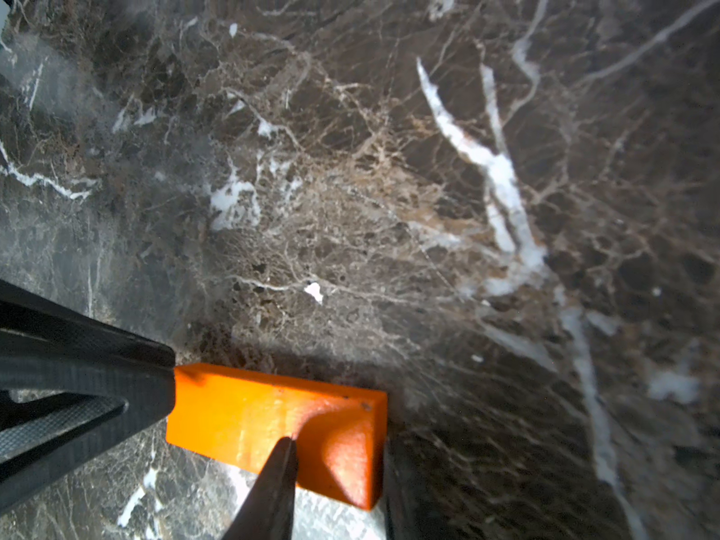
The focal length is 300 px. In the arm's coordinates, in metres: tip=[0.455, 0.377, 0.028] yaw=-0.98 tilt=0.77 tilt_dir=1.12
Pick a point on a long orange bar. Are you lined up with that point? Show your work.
Long orange bar: pixel (238, 409)
Going straight down, the gripper lands at: (336, 450)
Offset right in the image ≈ -0.038 m
Offset up in the image ≈ 0.008 m
Image right, in the arm's axes = (cos(yaw), sin(yaw)) = (cos(-0.98), sin(-0.98)) = (0.557, -0.830)
Image up, in the arm's axes = (-sin(yaw), cos(yaw)) = (0.830, 0.557)
Move = offset right × image right + offset up × image up = -0.038 × (0.557, -0.830) + 0.008 × (0.830, 0.557) = (-0.015, 0.036) m
New position = tip + move = (0.455, 0.377) + (-0.015, 0.036) = (0.440, 0.413) m
Length of the move = √((-0.015)² + 0.036²) = 0.039 m
Lined up (within 0.02 m)? 0.039 ≥ 0.02, so no
